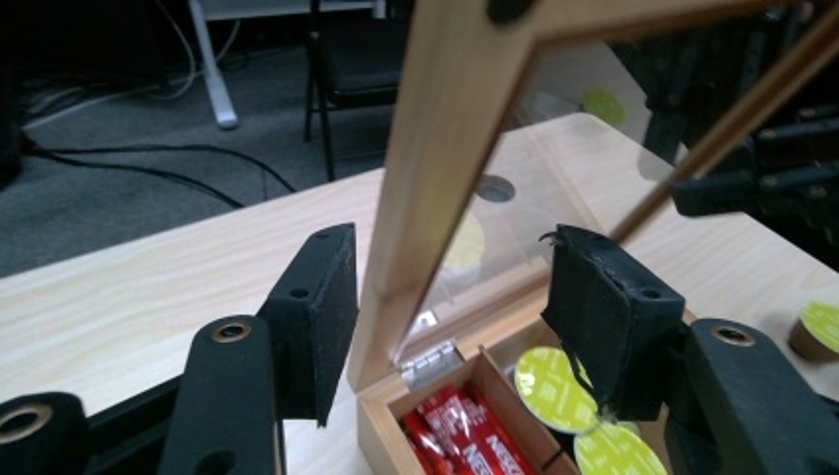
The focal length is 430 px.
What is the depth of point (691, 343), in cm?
6.7
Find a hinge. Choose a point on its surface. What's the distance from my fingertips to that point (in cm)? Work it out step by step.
Where the fingertips would meet: at (456, 265), depth ≈ 11.4 cm
Hinge: at (438, 361), depth ≈ 25.6 cm
Forward = object depth - fingertip depth = 25.6 - 11.4 = 14.2 cm
Right of the fingertips ≈ 0.1 cm
Down from the fingertips ≈ 6.6 cm
Straight-line distance = √(forward² + right² + down²) = √(14.2² + 0.1² + 6.6²) = 15.7 cm
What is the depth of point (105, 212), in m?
1.236
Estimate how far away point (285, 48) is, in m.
2.119
